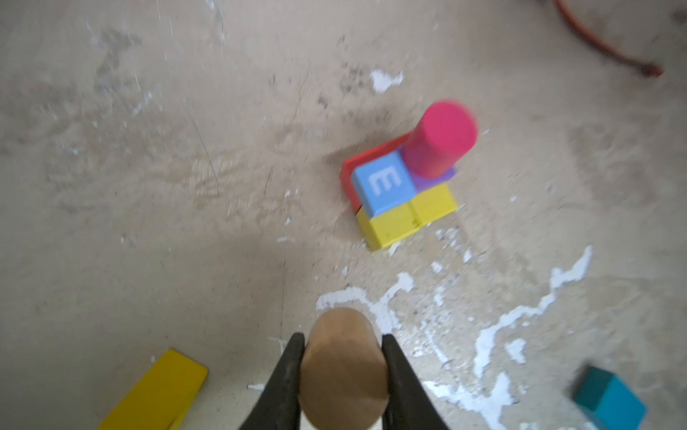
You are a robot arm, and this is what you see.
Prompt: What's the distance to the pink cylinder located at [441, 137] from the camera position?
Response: Depth: 121 mm.

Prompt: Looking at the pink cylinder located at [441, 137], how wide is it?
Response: It's about 27 mm across.

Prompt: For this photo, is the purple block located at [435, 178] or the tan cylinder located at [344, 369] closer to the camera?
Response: Pretty sure it's the tan cylinder.

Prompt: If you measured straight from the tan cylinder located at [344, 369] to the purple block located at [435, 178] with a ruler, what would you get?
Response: Around 114 mm.

